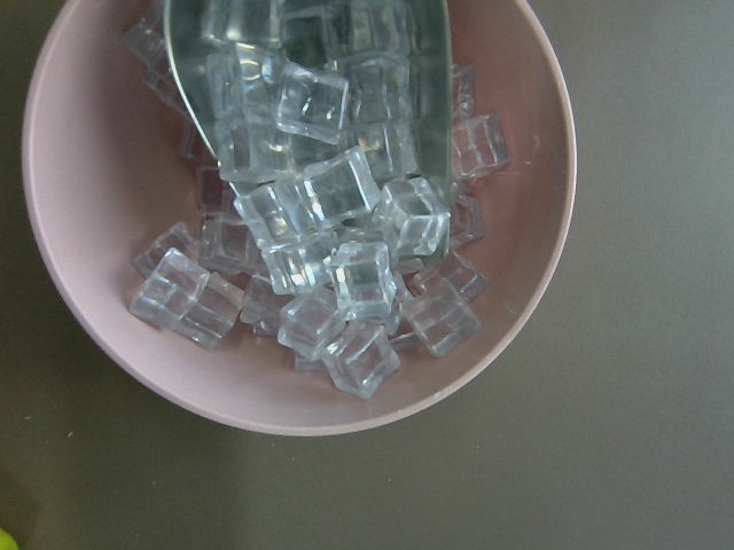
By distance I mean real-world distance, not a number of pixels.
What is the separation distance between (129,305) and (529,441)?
0.764ft

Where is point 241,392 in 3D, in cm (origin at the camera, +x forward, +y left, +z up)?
(21.8, 5.2, -4.9)

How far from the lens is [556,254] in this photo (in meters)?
0.206

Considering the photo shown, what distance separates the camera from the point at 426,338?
0.744ft

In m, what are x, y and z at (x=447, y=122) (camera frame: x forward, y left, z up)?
(0.195, -0.029, 0.056)

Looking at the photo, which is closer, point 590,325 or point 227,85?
point 227,85

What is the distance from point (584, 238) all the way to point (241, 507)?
0.250 m

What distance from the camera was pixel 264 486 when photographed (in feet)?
0.992

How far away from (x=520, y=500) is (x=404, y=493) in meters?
0.070

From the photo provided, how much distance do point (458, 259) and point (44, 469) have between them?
25.2cm

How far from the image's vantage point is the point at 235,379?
8.92 inches

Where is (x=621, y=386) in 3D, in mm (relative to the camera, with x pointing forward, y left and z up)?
(316, -151, -68)

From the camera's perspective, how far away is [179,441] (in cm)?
29.6

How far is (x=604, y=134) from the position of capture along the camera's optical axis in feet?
0.992

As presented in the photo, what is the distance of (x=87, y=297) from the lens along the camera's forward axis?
197 millimetres

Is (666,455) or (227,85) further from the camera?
(666,455)

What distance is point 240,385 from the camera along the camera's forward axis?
0.223 m

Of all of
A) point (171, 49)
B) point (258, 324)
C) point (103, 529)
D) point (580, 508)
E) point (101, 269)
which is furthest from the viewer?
point (580, 508)

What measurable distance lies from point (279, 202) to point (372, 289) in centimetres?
4.9

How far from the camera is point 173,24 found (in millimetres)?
185

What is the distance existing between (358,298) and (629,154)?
0.644 ft

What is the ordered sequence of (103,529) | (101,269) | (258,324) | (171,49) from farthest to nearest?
(103,529) > (258,324) > (101,269) > (171,49)

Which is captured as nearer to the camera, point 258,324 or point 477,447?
point 258,324
